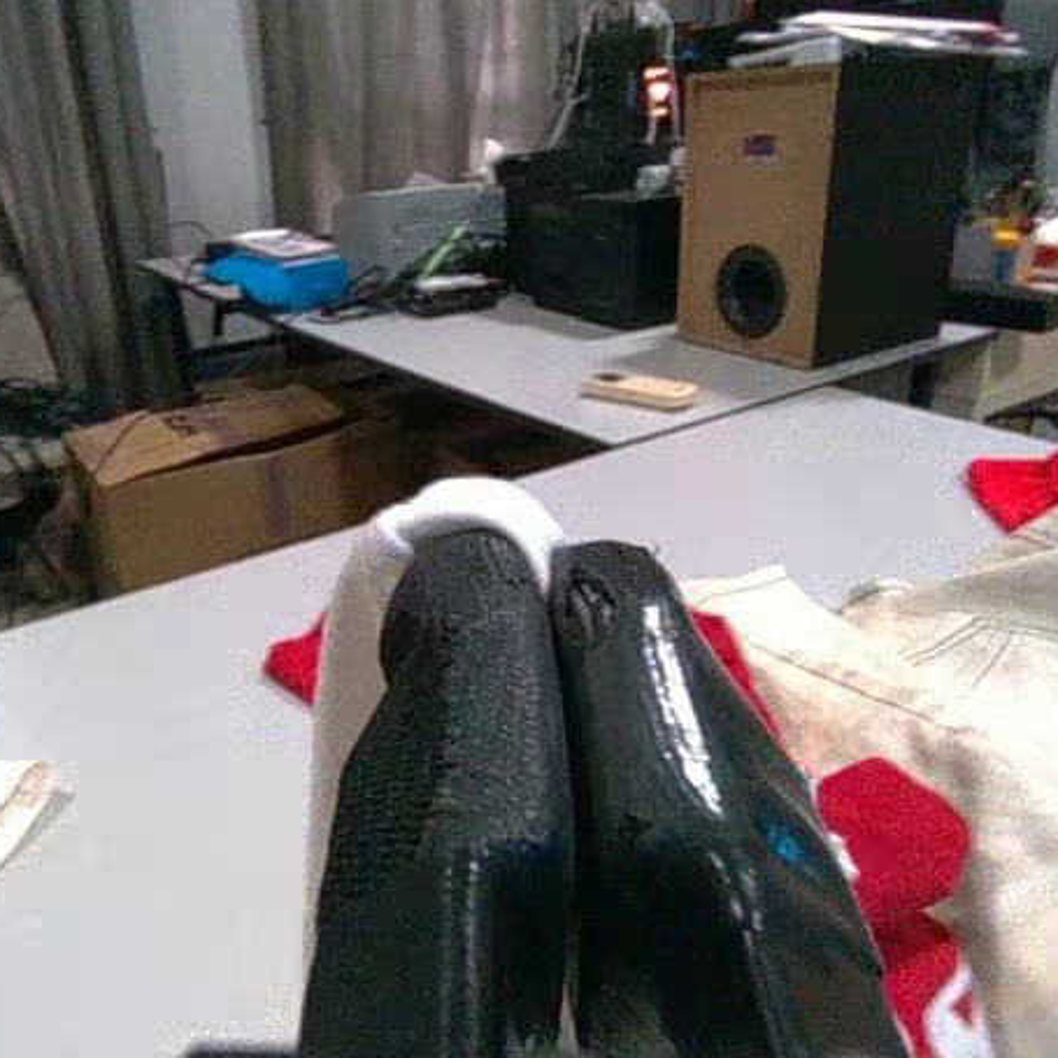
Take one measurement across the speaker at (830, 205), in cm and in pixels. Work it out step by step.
True span ≈ 31.2 cm
Edges: (824, 362), (836, 65)
Span in the image = sqrt((836 - 824)^2 + (362 - 65)^2) = 297 px
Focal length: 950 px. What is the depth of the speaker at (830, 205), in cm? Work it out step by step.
Distance from the camera = focal length * true span / span in the image = 950 * 31.2 / 297 = 99.8 cm
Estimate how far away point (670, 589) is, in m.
0.08
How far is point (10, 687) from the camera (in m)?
0.57
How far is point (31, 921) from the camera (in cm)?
40.9
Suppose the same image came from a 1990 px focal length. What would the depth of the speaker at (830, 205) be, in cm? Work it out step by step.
Distance from the camera = focal length * true span / span in the image = 1990 * 31.2 / 297 = 209.1 cm
